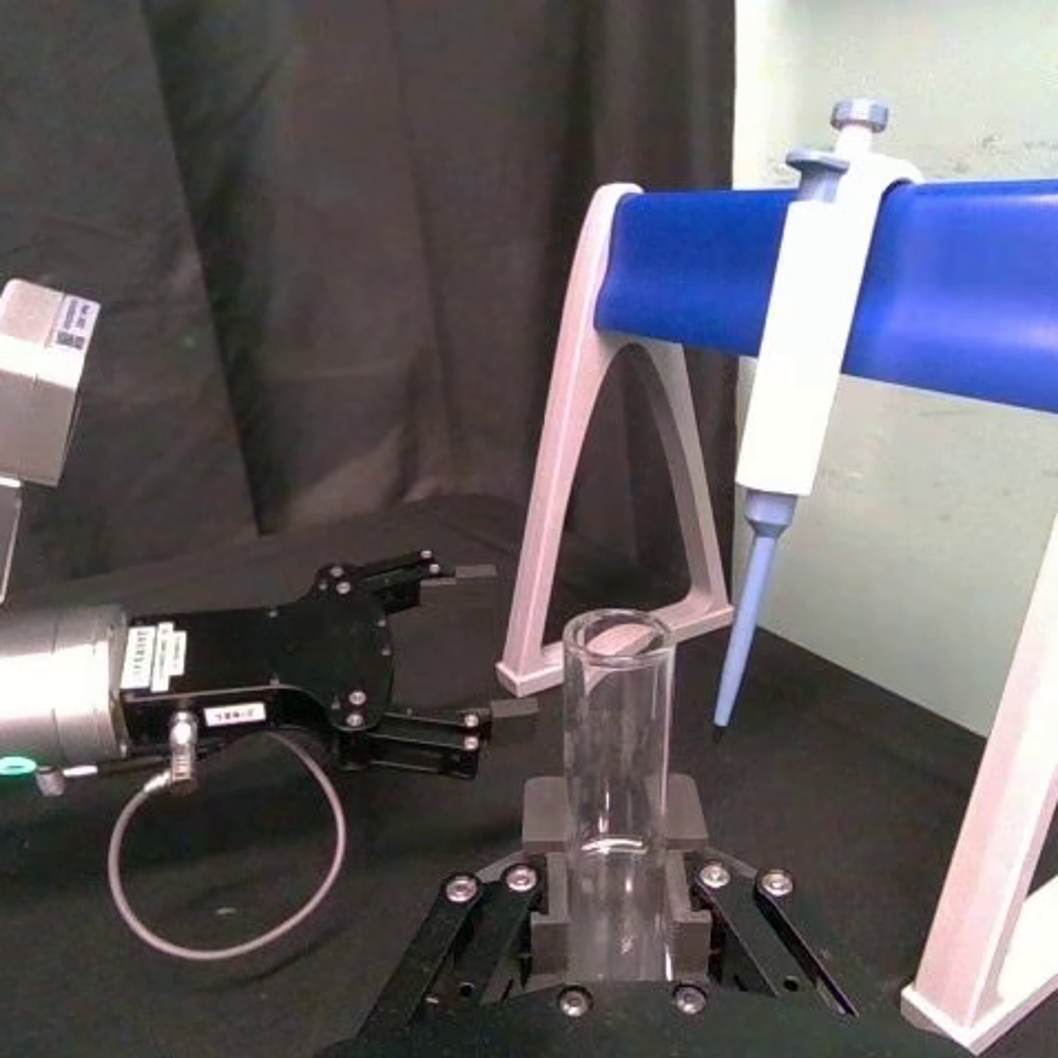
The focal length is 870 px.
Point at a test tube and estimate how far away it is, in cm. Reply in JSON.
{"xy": [625, 835], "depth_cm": 14.2}
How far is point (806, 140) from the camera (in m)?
0.777
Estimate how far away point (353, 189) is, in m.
0.706
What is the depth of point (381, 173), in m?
0.713
